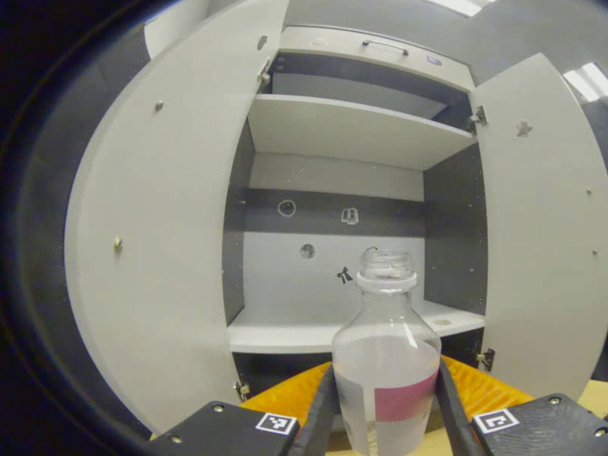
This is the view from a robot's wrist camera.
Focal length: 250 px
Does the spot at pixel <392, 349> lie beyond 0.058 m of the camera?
yes
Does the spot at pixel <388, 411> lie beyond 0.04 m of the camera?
yes
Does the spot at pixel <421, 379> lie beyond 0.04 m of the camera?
yes
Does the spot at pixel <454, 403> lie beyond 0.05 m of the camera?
yes
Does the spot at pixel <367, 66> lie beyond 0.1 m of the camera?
yes
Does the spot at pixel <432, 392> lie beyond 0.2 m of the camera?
no
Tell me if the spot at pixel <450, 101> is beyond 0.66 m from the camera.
no
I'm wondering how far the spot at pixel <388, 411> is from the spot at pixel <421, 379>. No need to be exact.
Roughly 0.03 m.
